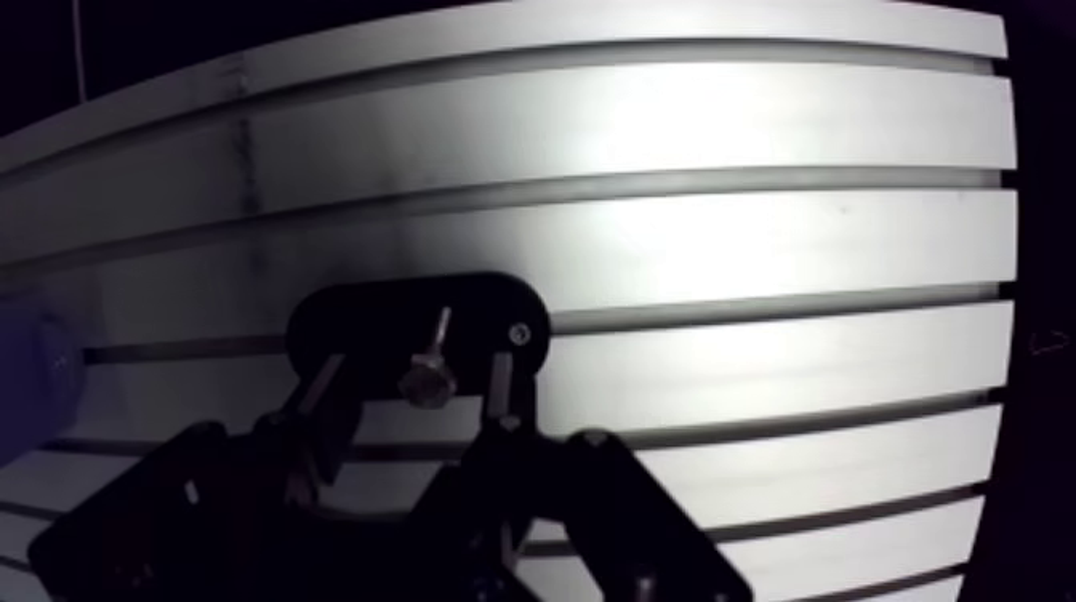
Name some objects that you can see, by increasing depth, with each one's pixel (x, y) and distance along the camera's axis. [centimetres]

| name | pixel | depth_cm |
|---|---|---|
| metal bolt | [429, 383] | 18.4 |
| blue plastic object | [42, 372] | 23.8 |

